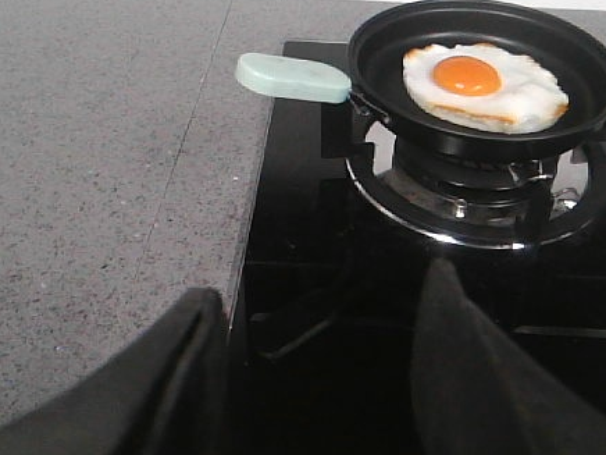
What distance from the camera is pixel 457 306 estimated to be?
0.112 m

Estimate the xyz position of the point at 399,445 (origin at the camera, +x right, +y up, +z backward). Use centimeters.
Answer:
(4.4, -9.9, -31.8)

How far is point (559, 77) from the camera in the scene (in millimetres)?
427

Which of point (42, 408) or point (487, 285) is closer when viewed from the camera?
point (42, 408)

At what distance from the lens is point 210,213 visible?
1.441ft

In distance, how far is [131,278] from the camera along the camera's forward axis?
0.398m

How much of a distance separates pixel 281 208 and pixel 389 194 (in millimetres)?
70

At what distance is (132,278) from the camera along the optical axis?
15.69 inches

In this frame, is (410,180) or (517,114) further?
(410,180)

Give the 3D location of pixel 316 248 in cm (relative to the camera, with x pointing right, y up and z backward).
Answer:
(0.8, -1.2, -41.1)

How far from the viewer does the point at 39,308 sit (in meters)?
0.383

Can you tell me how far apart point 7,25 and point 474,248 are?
18.85 inches

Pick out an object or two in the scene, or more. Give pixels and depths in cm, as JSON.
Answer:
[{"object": "pale green handle", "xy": [292, 78], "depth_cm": 33.7}, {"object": "black frying pan", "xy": [375, 57], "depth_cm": 43.3}]

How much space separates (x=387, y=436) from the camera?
12.65 inches

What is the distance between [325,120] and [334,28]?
0.234m

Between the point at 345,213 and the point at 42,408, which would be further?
the point at 345,213

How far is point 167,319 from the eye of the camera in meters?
0.108

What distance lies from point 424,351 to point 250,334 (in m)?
0.246
